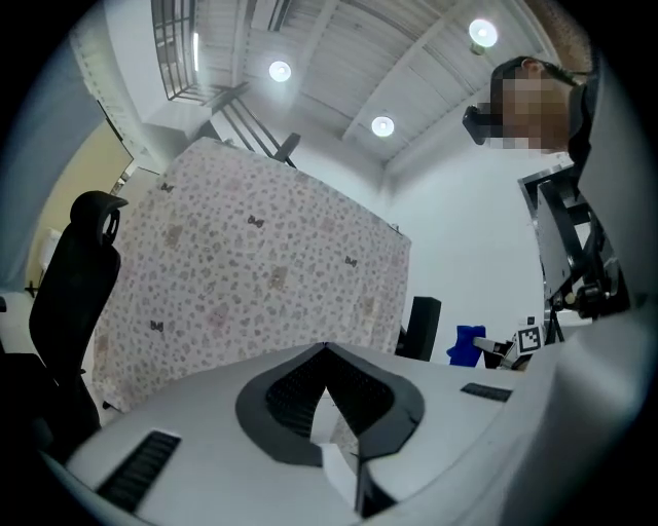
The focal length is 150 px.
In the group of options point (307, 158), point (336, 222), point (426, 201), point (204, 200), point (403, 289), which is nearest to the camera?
point (204, 200)

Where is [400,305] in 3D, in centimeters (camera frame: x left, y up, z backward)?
(-52.1, -32.5, -106.5)

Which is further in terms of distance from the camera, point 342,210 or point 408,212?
point 408,212

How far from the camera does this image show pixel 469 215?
1551 mm

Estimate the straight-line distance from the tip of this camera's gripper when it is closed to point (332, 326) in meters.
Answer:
0.765

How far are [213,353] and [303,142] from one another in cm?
367.0

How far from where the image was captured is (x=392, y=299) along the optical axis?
40.80 inches

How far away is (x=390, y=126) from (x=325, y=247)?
3248 millimetres

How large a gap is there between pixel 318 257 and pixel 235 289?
439mm

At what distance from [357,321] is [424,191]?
2.671m

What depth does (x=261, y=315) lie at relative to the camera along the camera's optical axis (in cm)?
66.9

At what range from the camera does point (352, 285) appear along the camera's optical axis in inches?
35.61

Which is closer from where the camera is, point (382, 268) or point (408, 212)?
point (382, 268)

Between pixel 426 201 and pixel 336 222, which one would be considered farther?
pixel 426 201

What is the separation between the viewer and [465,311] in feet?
4.203

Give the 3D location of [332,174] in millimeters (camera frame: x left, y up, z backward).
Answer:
(-58, 1814, -2957)

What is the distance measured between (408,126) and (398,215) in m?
2.120

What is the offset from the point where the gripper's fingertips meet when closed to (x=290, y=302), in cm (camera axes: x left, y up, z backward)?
(20.1, -14.8, -62.5)

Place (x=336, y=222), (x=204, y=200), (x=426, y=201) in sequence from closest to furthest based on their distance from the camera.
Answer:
(x=204, y=200), (x=336, y=222), (x=426, y=201)

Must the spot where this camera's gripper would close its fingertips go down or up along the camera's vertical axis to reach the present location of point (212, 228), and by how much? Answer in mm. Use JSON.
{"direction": "up", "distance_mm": 211}

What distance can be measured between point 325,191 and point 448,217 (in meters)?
1.944

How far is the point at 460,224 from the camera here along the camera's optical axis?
5.416 ft

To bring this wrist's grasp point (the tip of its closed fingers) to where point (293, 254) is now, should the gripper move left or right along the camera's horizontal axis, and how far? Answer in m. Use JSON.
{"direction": "left", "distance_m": 0.193}

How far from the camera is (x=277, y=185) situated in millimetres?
785

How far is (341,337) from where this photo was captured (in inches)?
32.55

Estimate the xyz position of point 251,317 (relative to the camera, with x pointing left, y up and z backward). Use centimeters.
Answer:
(36.2, -26.1, -64.9)

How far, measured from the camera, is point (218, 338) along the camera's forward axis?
57.7 cm
